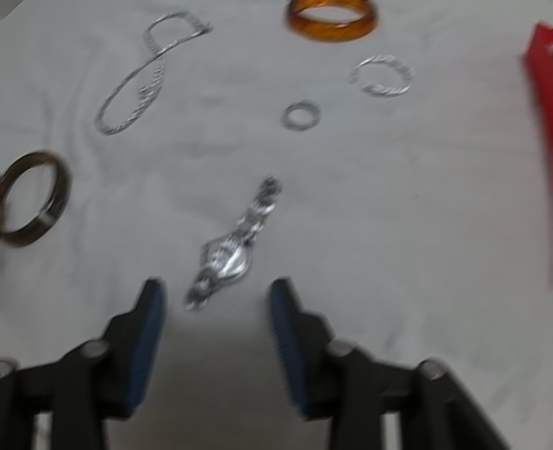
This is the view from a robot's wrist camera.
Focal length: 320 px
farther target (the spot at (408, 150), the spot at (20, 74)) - the spot at (20, 74)
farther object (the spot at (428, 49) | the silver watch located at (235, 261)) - the spot at (428, 49)
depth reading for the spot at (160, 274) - 15.1cm
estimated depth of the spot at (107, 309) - 14.5cm
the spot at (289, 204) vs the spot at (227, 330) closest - the spot at (227, 330)
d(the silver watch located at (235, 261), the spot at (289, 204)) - 3.8cm
